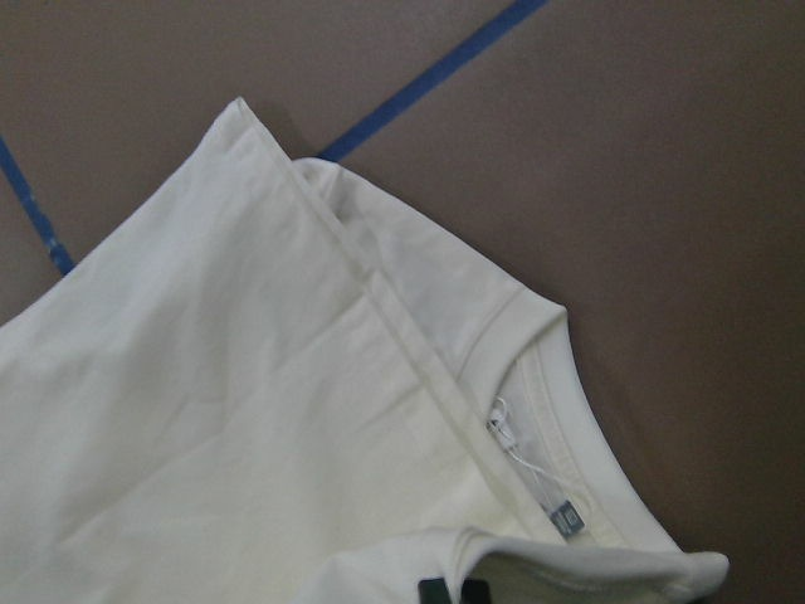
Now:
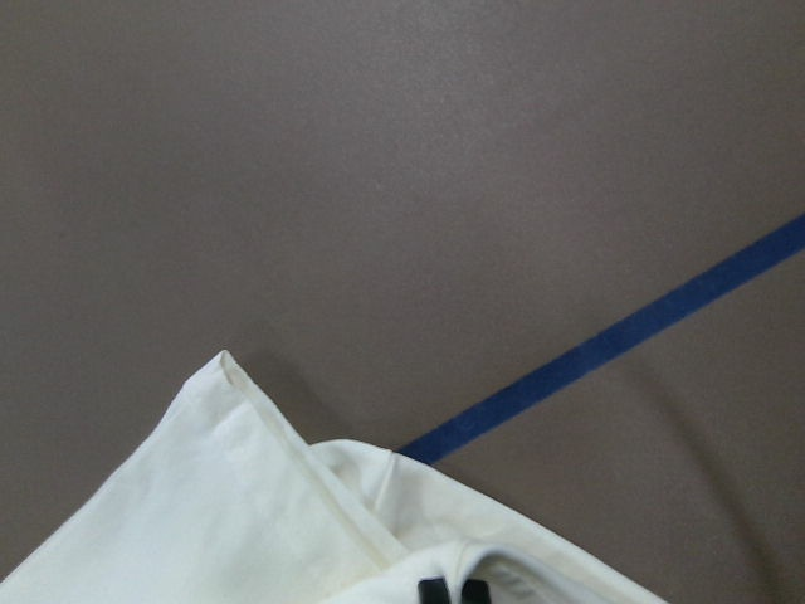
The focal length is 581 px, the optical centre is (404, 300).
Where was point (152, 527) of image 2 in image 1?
[192, 211]
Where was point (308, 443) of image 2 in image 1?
[291, 159]
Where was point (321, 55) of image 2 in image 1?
out of view
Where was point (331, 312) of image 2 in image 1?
[304, 67]
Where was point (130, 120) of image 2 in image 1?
out of view
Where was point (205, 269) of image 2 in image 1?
[223, 46]
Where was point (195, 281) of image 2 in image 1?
[217, 54]
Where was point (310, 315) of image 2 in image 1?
[290, 70]
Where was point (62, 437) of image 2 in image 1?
[135, 161]
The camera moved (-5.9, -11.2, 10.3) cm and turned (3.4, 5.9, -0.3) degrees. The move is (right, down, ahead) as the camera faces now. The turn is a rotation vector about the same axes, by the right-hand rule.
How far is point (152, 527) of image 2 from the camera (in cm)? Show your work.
Same point in image 1: (192, 211)
Lens distortion: small
With the camera's turn undone = (192, 211) rotated by (-3.4, -5.9, 0.3) degrees = (124, 242)
Disparity in y = 242 - 527 = -285 px
Pixels from centre = 242 - 300 = -58 px
Depth = (focal length * move down - pixels from centre * move ahead) / disparity = (581 * (-11.2) - (-58) * 10.3) / (-285) = (-6507.2 - (-597.4)) / (-285) = -5909.8 / (-285) = 20.7 cm
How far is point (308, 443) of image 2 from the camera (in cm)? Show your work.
Same point in image 1: (291, 159)
Lens distortion: small
With the camera's turn undone = (291, 159) rotated by (-3.4, -5.9, 0.3) degrees = (230, 191)
Disparity in y = 191 - 443 = -252 px
Pixels from centre = 191 - 300 = -109 px
Depth = (focal length * move down - pixels from centre * move ahead) / disparity = (581 * (-11.2) - (-109) * 10.3) / (-252) = (-6507.2 - (-1122.7)) / (-252) = -5384.5 / (-252) = 21.4 cm
